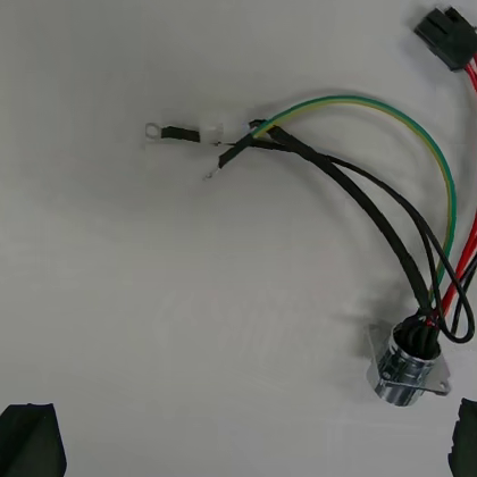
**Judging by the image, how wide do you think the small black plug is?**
2.6 cm

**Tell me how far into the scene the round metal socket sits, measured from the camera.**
20.1 cm

